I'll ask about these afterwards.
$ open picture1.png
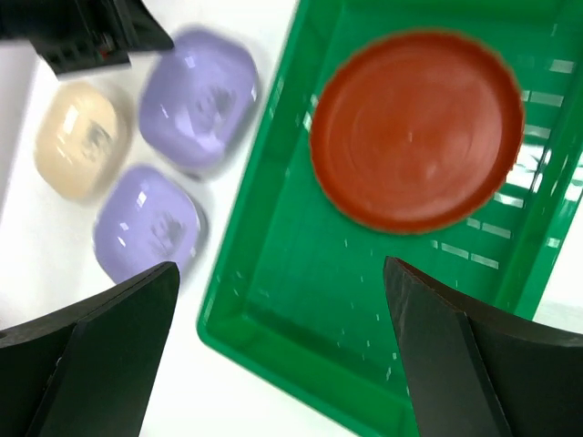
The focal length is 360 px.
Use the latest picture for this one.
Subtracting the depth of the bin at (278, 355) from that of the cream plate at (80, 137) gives 0.17 m.
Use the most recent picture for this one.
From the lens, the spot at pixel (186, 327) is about 0.42 m away.
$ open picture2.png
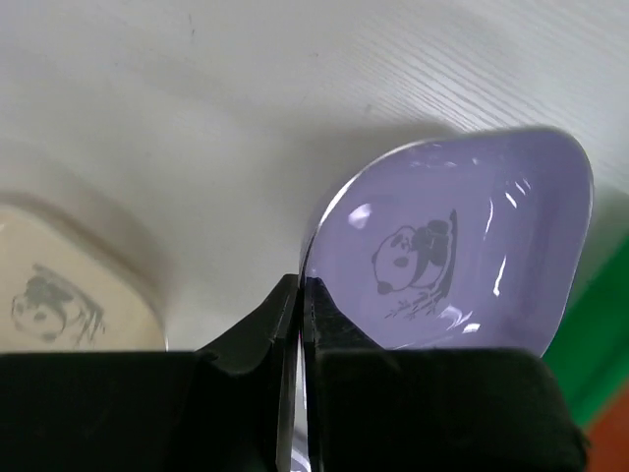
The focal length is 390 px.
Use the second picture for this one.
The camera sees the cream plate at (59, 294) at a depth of 0.24 m.
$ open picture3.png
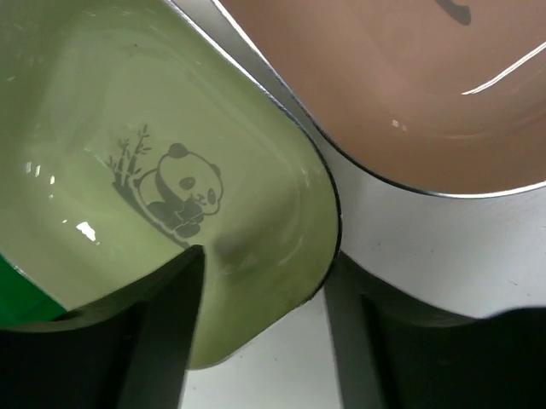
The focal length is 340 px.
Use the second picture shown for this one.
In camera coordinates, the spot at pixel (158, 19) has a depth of 0.19 m.
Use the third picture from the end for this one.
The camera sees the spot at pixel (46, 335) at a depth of 0.07 m.
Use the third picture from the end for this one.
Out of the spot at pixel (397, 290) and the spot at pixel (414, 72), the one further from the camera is the spot at pixel (414, 72).
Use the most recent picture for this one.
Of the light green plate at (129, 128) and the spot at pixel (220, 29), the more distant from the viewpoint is the light green plate at (129, 128).
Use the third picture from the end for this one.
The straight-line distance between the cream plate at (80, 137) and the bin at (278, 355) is 0.41 m.
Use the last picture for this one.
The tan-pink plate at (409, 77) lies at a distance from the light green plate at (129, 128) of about 0.12 m.
